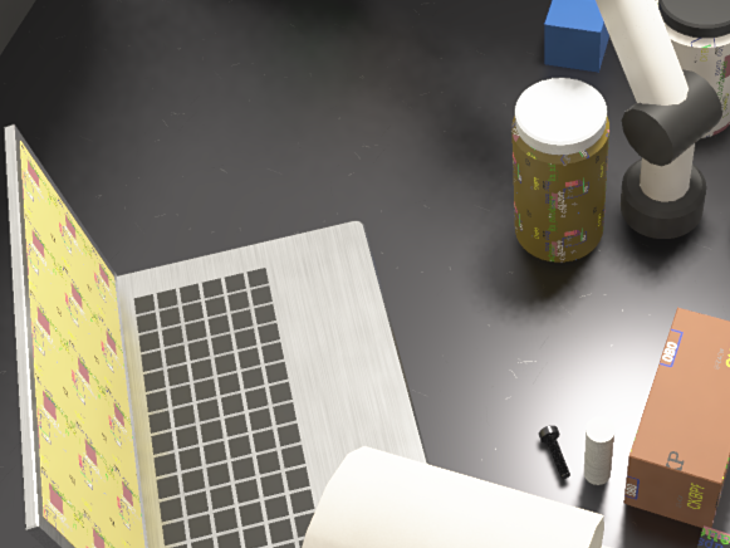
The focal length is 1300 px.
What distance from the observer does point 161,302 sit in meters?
1.072

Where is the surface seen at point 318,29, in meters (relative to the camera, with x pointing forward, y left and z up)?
(1.260, 0.045, 0.237)

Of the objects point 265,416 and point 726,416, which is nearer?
point 726,416

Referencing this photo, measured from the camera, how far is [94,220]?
1.149 m

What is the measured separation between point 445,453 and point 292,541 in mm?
132

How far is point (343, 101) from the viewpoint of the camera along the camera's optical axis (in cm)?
120.1

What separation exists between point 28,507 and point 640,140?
20.78 inches

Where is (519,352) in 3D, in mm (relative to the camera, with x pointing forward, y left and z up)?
(1021, -121, -62)

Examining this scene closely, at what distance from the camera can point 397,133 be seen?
1.170m

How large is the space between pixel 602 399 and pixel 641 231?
0.522ft

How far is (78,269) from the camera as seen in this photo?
986mm

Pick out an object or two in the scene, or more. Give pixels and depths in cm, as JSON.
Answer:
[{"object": "jar", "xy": [559, 169], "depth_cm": 96.6}, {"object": "block", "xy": [574, 32], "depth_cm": 115.5}]

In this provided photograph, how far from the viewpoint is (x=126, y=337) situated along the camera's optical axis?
3.468 ft

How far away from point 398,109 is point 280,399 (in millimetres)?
320

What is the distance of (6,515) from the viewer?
3.241ft

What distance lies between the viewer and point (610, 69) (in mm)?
1187
